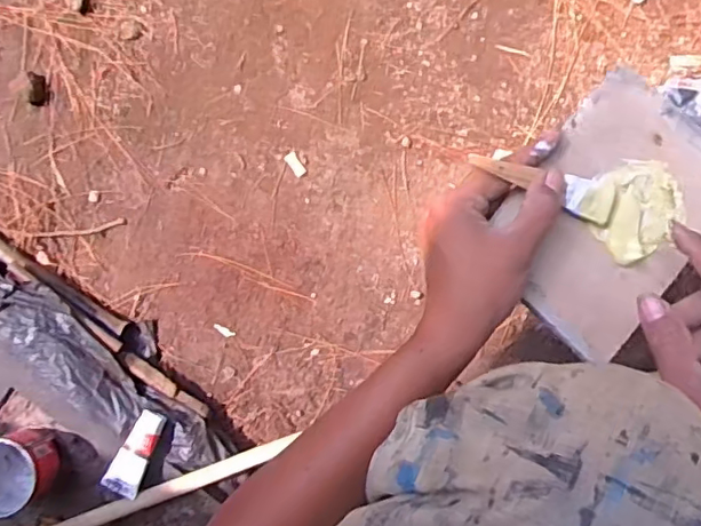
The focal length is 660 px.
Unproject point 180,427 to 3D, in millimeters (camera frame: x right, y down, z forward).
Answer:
(-174, 167, 666)

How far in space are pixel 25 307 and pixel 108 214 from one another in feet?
0.414

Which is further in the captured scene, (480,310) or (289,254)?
(289,254)

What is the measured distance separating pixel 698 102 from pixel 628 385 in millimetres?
447

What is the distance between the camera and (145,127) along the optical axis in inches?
27.43

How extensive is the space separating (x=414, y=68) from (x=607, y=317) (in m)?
0.325

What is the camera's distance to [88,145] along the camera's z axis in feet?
2.312

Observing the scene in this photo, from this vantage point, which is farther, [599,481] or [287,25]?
[287,25]

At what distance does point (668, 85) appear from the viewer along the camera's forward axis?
633 millimetres

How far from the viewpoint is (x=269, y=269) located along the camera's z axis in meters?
0.692

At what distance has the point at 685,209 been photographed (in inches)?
18.64

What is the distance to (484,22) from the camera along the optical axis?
0.649 meters

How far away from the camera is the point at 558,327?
18.18 inches

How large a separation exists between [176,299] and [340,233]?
188 millimetres

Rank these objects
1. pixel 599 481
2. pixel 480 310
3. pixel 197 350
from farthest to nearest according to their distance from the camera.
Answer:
pixel 197 350 > pixel 480 310 > pixel 599 481

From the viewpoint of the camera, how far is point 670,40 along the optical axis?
2.083ft

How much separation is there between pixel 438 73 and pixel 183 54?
10.33 inches

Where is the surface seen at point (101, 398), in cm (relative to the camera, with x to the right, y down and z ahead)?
(-25.0, 13.6, 65.8)

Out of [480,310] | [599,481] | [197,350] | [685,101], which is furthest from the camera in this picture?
[197,350]

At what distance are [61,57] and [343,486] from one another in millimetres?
537

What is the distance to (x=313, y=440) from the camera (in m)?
0.443

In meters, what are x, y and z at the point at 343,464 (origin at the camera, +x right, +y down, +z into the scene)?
(-0.005, 0.136, 0.440)
